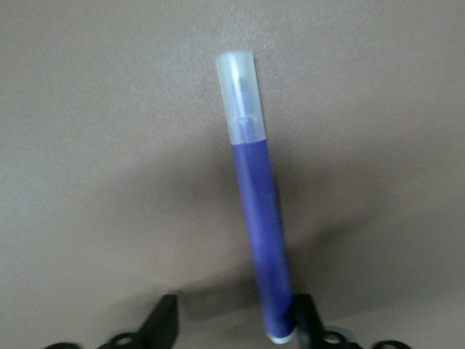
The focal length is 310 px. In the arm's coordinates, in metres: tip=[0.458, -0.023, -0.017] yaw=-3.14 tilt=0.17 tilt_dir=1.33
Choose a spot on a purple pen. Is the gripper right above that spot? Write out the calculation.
Purple pen: pixel (236, 66)
Spot straight below the gripper: (236, 309)
Gap right in the picture ≈ 0.006 m
Gap up in the picture ≈ 0.119 m
Picture right, in the arm's axes = (cos(yaw), sin(yaw)) = (cos(-3.14), sin(-3.14)) = (-1.000, -0.002)
Picture up, in the arm's axes = (-sin(yaw), cos(yaw)) = (0.002, -1.000)
Move = gap right × picture right + gap up × picture up = 0.006 × (-1.000, -0.002) + 0.119 × (0.002, -1.000) = (-0.006, -0.119) m
New position = tip + move = (0.458, -0.023) + (-0.006, -0.119) = (0.452, -0.142) m
Length of the move = √((-0.006)² + (-0.119)²) = 0.119 m
Lined up (within 0.02 m)? 0.119 ≥ 0.02, so no
